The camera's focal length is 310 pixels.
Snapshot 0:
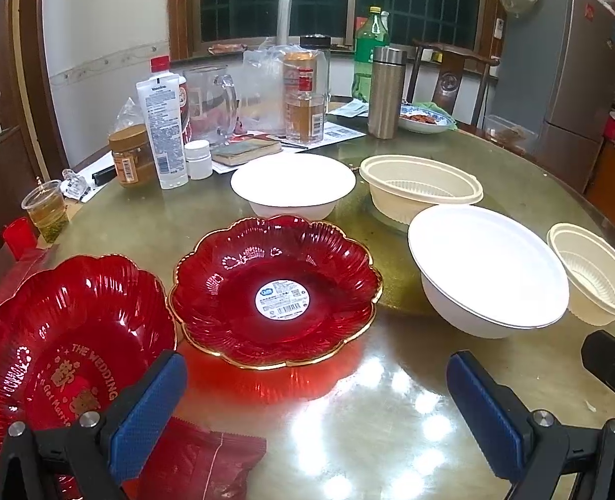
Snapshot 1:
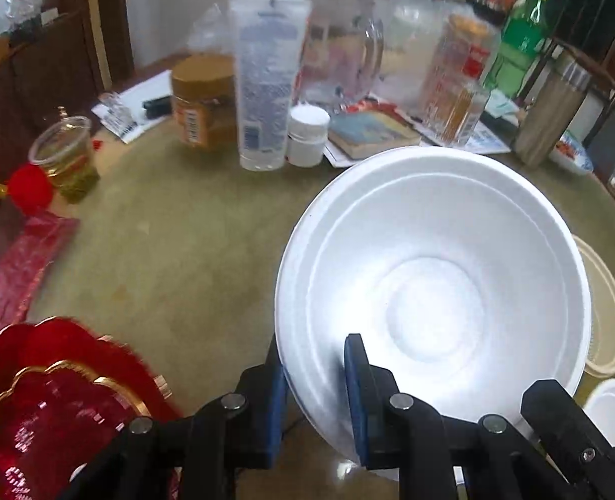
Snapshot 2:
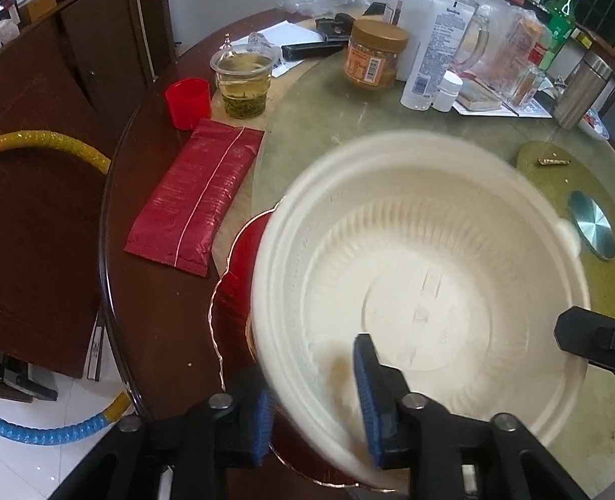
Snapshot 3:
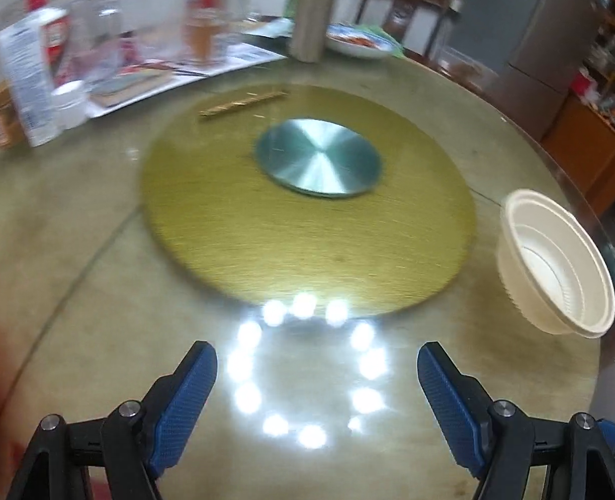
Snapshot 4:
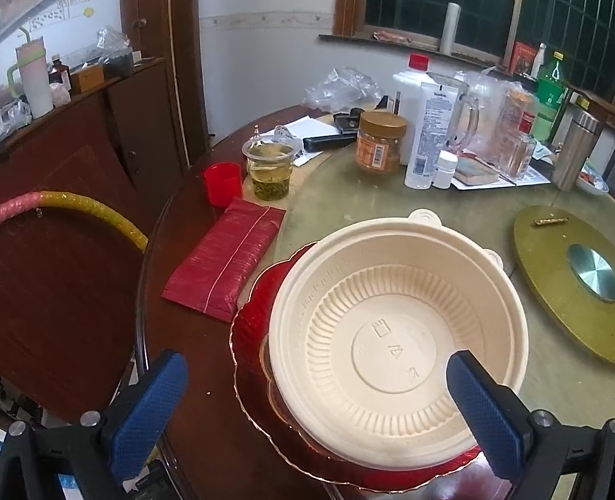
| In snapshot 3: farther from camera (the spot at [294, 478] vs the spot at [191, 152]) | spot at [191, 152] |
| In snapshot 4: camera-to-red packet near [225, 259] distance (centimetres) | 32.7 |
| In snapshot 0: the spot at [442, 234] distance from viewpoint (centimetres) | 25.6 |
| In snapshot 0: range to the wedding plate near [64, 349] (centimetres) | 18.7 |
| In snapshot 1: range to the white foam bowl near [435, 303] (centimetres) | 13.6 |
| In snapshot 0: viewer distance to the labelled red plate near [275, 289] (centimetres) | 25.5 |
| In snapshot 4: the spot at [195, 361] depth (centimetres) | 25.5 |
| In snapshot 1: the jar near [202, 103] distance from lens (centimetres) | 23.7 |
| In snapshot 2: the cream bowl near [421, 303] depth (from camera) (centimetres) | 13.3 |
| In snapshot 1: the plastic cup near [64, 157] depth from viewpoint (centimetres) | 22.4 |
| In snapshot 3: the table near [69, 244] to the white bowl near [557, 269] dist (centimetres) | 46.0 |
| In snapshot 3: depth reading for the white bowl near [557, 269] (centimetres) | 23.6 |
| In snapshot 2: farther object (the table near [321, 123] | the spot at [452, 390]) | table near [321, 123] |
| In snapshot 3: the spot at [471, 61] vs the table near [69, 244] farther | spot at [471, 61] |
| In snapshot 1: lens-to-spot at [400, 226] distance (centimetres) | 13.4 |
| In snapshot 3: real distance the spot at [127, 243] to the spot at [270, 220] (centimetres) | 12.1 |
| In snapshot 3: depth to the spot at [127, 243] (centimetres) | 22.3 |
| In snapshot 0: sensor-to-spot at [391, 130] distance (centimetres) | 57.4 |
